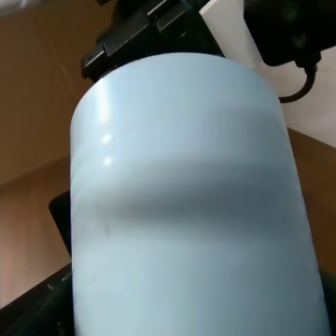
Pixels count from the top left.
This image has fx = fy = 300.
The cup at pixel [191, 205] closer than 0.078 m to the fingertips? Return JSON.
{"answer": true}
